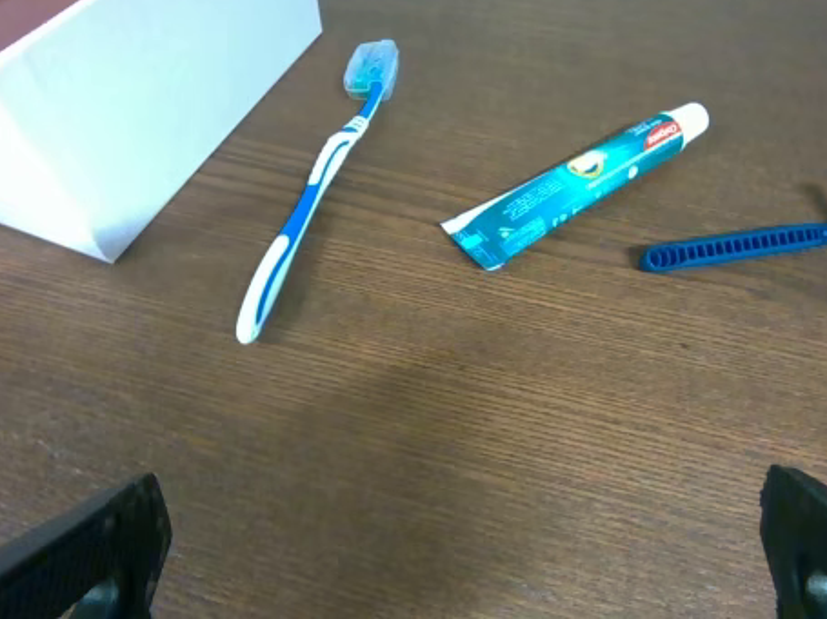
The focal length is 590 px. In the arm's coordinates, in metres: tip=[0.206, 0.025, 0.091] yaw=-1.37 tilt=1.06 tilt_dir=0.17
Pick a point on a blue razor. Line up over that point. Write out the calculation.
Blue razor: at (773, 244)
Where the gripper would land: (432, 605)
Gap right in the image: about 0.147 m
Gap up in the image: about 0.142 m
Image right, in the arm's axes = (cos(yaw), sin(yaw)) = (cos(-1.37), sin(-1.37)) = (0.199, -0.980)
Image up, in the arm's axes = (-sin(yaw), cos(yaw)) = (0.980, 0.199)
Move = gap right * image right + gap up * image up = 0.147 * (0.199, -0.980) + 0.142 * (0.980, 0.199) = (0.168, -0.116) m
Target = tip + move = (0.206, 0.025) + (0.168, -0.116) = (0.374, -0.091) m
Length of the move = sqrt(0.168^2 + (-0.116)^2) = 0.204 m
Already lined up (within 0.02 m)? 0.204 >= 0.02, so no
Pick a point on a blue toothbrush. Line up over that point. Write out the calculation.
Blue toothbrush: at (317, 182)
Where the gripper would land: (432, 605)
Gap right in the image: about -0.056 m
Gap up in the image: about 0.167 m
Image right, in the arm's axes = (cos(yaw), sin(yaw)) = (cos(-1.37), sin(-1.37)) = (0.199, -0.980)
Image up, in the arm's axes = (-sin(yaw), cos(yaw)) = (0.980, 0.199)
Move = gap right * image right + gap up * image up = -0.056 * (0.199, -0.980) + 0.167 * (0.980, 0.199) = (0.153, 0.088) m
Target = tip + move = (0.206, 0.025) + (0.153, 0.088) = (0.359, 0.113) m
Length of the move = sqrt(0.153^2 + 0.088^2) = 0.177 m
Already lined up (within 0.02 m)? 0.177 >= 0.02, so no
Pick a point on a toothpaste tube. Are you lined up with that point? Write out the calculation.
Toothpaste tube: at (573, 187)
Where the gripper would land: (432, 605)
Gap right in the image: about 0.059 m
Gap up in the image: about 0.165 m
Image right, in the arm's axes = (cos(yaw), sin(yaw)) = (cos(-1.37), sin(-1.37)) = (0.199, -0.980)
Image up, in the arm's axes = (-sin(yaw), cos(yaw)) = (0.980, 0.199)
Move = gap right * image right + gap up * image up = 0.059 * (0.199, -0.980) + 0.165 * (0.980, 0.199) = (0.173, -0.025) m
Target = tip + move = (0.206, 0.025) + (0.173, -0.025) = (0.379, 0.000) m
Length of the move = sqrt(0.173^2 + (-0.025)^2) = 0.175 m
Lined up (within 0.02 m)? 0.175 >= 0.02, so no
